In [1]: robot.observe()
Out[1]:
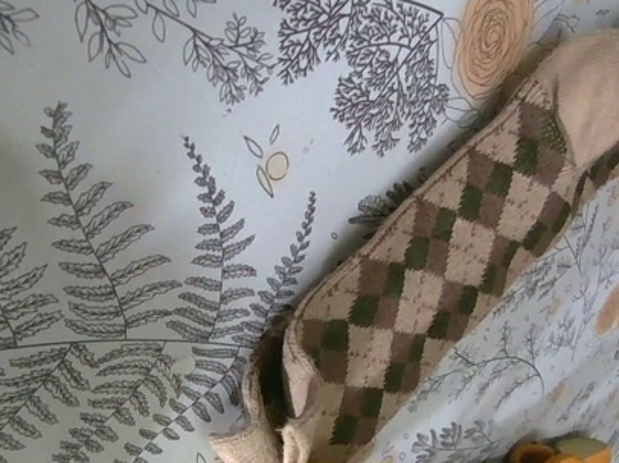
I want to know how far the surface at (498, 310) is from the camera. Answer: 27.1 cm
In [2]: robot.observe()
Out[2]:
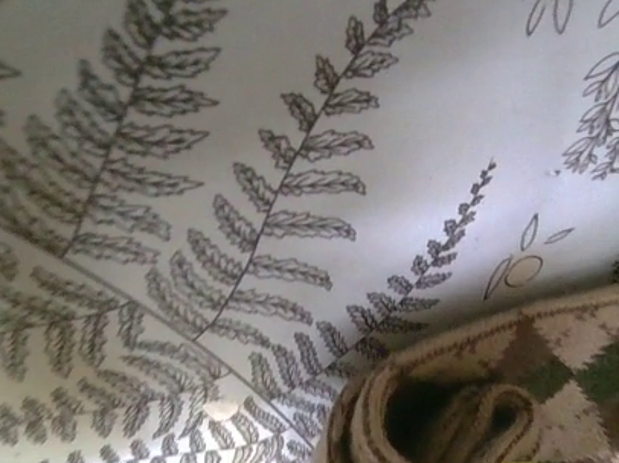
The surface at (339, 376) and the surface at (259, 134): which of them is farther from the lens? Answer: the surface at (339, 376)
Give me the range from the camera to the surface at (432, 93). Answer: 7.2 cm
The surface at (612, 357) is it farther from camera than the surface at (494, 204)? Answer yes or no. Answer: yes
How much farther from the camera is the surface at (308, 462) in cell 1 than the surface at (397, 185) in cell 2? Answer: 11.1 cm
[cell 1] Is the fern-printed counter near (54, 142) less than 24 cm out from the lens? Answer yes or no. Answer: yes
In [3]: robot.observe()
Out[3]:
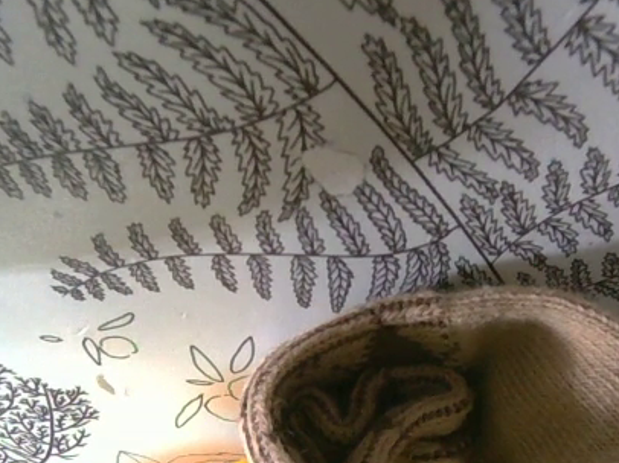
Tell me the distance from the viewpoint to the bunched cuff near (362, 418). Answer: 8.3 cm
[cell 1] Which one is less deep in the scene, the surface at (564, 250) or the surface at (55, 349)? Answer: the surface at (55, 349)
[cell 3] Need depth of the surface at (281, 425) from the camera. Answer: 7.7 cm
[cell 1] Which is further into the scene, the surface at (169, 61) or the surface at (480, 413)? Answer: the surface at (480, 413)
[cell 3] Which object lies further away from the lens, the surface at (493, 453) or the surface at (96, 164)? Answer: the surface at (493, 453)
